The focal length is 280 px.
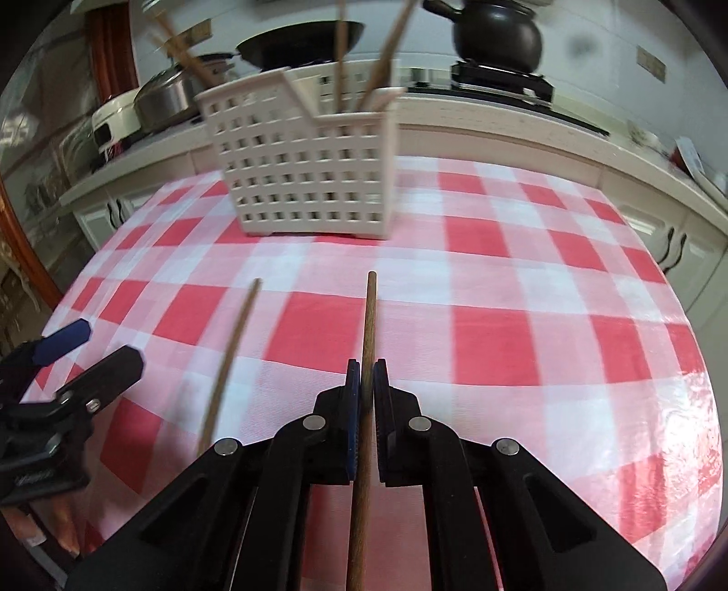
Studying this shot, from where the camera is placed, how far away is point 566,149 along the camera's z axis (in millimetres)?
283

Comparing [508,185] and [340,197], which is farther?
[508,185]

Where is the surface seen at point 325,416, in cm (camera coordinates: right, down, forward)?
(-1.3, 3.6, 8.2)

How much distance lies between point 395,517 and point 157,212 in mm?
488

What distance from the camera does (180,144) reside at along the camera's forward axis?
36.9cm

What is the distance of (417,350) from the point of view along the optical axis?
0.528 ft

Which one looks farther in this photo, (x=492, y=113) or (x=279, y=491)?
(x=492, y=113)

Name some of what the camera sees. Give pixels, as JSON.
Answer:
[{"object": "black wok", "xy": [300, 43]}]

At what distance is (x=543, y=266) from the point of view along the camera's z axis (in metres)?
0.203

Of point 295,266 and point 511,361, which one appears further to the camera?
point 295,266

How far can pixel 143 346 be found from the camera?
17.2cm

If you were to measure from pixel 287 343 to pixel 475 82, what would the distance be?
584mm

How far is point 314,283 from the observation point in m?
0.203

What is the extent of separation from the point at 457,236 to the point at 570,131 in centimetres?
27.5

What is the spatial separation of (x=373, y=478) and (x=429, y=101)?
1.281ft

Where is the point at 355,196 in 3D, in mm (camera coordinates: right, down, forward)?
(-8, -81, 206)

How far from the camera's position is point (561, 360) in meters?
0.145

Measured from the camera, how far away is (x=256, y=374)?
0.155 m
